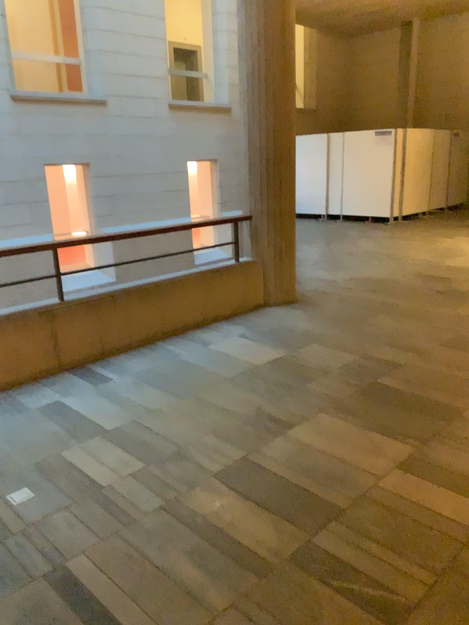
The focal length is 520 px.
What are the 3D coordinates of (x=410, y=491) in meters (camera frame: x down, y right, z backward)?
(0.82, 0.79, -2.31)

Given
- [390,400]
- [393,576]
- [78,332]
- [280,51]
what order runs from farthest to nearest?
1. [280,51]
2. [78,332]
3. [390,400]
4. [393,576]

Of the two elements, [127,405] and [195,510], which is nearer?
[195,510]

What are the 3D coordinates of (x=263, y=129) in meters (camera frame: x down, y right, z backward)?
(-1.69, 0.29, -4.97)

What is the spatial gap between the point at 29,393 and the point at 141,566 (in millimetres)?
1894

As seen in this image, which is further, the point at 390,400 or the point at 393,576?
the point at 390,400

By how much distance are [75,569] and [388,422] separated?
1795 millimetres

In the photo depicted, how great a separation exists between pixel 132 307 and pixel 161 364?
24.5 inches

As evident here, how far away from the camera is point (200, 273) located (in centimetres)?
477

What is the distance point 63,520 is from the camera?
221 cm

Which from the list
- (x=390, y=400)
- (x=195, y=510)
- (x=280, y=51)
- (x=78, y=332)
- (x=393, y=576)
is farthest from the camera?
(x=280, y=51)

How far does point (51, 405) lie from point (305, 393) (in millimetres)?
1616

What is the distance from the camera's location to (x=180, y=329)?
4586 mm

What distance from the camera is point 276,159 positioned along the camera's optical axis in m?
4.94

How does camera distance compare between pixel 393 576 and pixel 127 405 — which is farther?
pixel 127 405

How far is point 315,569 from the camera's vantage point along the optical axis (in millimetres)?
1896

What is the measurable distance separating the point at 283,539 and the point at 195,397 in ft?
4.54

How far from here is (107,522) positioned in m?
2.19

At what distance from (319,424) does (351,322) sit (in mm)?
1937

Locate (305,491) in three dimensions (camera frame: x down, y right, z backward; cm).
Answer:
(83, 32, -234)

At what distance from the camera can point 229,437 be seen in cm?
283

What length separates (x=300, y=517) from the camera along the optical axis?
2176 millimetres

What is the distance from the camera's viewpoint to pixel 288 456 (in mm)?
2617
